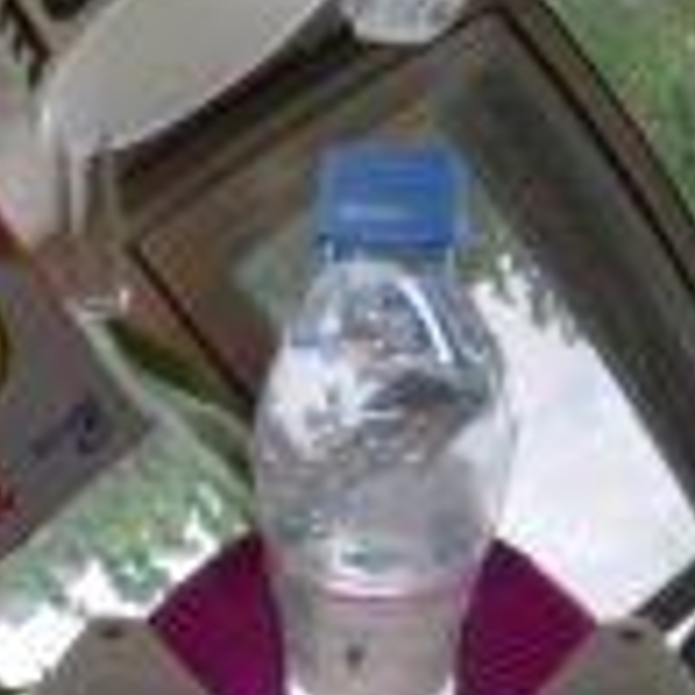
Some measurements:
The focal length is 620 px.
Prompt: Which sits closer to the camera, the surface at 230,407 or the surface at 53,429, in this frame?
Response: surface at 53,429

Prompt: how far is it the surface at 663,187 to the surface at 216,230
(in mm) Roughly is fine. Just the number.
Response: 600

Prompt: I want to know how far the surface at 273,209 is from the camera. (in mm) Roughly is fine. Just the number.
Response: 651

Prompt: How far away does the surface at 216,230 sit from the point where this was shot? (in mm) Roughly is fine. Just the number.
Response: 588

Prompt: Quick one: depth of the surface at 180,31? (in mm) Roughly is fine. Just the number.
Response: 124

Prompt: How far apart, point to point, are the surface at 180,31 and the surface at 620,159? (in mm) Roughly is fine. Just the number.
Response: 744

